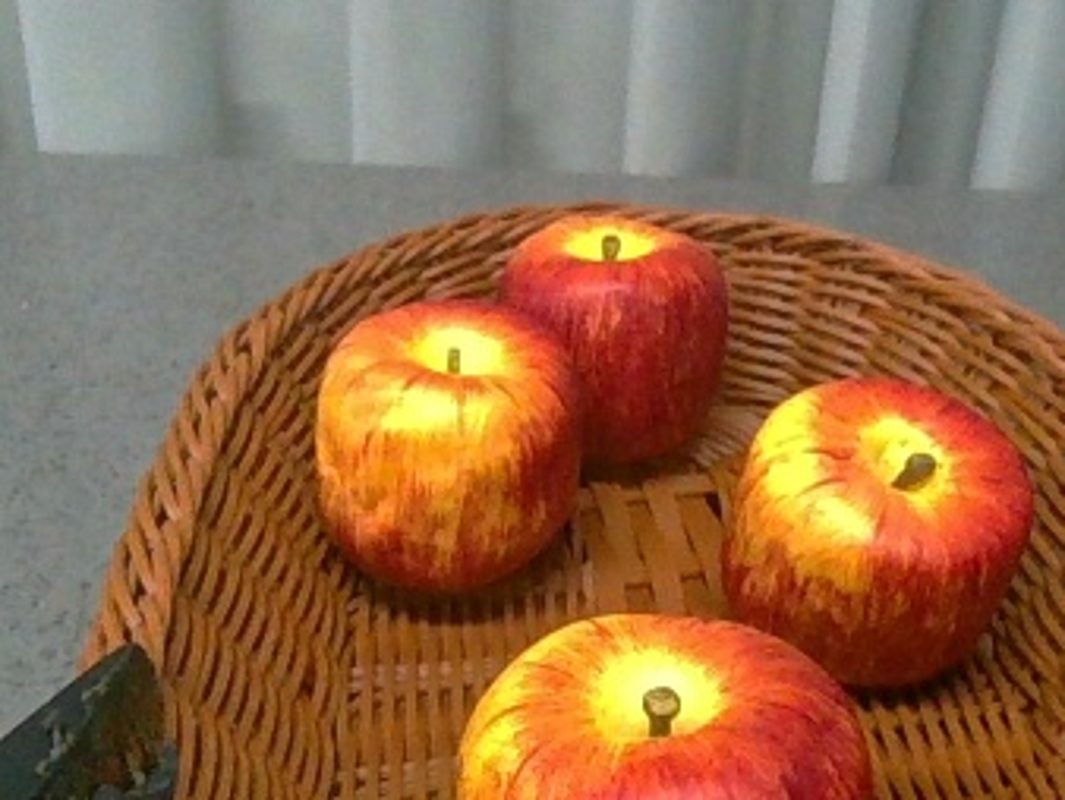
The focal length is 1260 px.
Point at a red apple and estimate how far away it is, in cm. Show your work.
Pixel: (634, 294)
Opposite edges: (574, 214), (692, 433)
Apparent span = √((692 − 574)² + (433 − 214)²) = 249 px
Real span ≈ 7.4 cm
Distance = focal length × real span / apparent span = 1260 × 7.4 / 249 = 37.4 cm
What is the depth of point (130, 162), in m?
0.652
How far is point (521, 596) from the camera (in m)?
0.329
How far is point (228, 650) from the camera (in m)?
0.265
